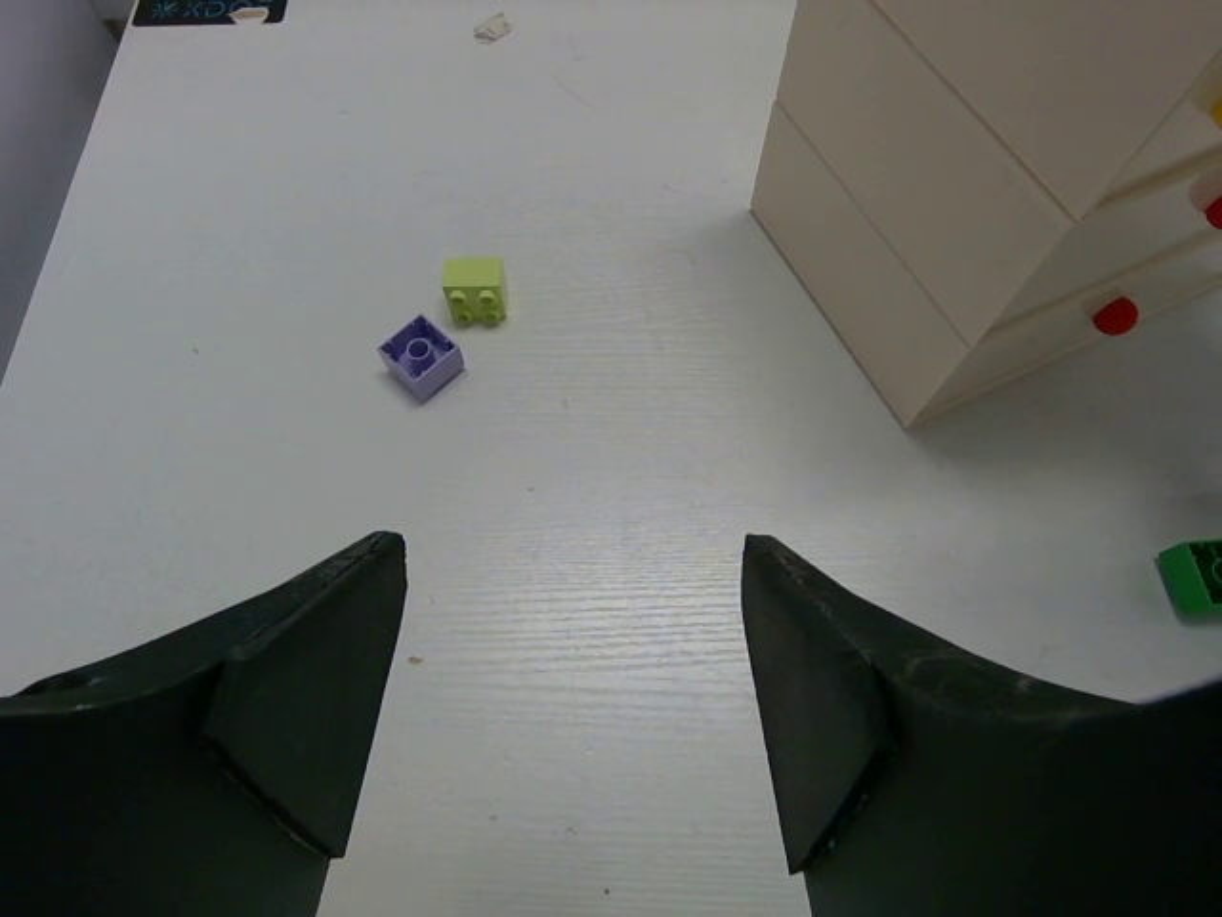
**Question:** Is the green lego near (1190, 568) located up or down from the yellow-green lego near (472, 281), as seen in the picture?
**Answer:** down

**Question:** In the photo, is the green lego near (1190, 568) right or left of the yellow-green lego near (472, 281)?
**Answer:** right

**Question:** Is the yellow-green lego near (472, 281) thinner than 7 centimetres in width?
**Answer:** yes

